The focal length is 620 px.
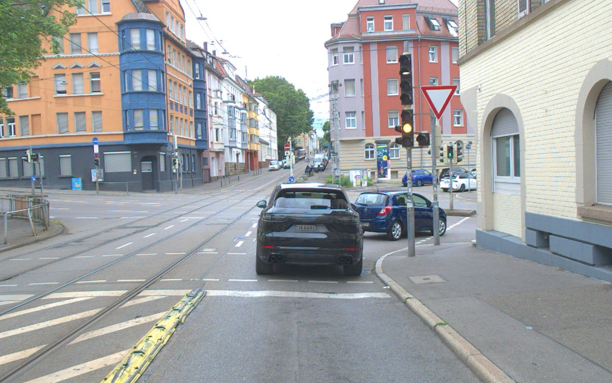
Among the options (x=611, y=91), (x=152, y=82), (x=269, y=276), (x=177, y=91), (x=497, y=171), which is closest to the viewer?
(x=611, y=91)

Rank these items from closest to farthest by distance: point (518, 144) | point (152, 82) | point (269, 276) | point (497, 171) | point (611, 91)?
point (611, 91) → point (269, 276) → point (518, 144) → point (497, 171) → point (152, 82)

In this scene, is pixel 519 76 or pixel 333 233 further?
pixel 519 76

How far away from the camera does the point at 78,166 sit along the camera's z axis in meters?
56.3

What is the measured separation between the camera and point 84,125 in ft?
185

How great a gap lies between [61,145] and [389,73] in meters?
34.1

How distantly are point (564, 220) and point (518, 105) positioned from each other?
288cm

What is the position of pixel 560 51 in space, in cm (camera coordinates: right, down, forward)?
(422, -221, 1033)

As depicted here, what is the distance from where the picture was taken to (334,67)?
6810cm

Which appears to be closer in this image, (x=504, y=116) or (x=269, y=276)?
(x=269, y=276)

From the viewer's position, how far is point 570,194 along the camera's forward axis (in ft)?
33.3

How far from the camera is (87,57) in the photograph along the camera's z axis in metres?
55.8

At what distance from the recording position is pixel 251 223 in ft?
77.4

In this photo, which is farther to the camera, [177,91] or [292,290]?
[177,91]

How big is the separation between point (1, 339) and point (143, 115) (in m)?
50.2

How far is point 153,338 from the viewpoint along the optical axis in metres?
6.20

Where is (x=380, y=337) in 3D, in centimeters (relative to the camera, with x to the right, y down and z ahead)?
(81, 152, 680)

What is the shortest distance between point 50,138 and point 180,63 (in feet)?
54.2

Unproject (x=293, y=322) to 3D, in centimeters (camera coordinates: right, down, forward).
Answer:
(-15, 148, 739)

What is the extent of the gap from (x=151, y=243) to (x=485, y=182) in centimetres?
923

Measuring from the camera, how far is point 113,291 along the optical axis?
31.5 feet

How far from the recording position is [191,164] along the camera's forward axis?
6974 centimetres

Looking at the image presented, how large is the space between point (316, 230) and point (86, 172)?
49.9m
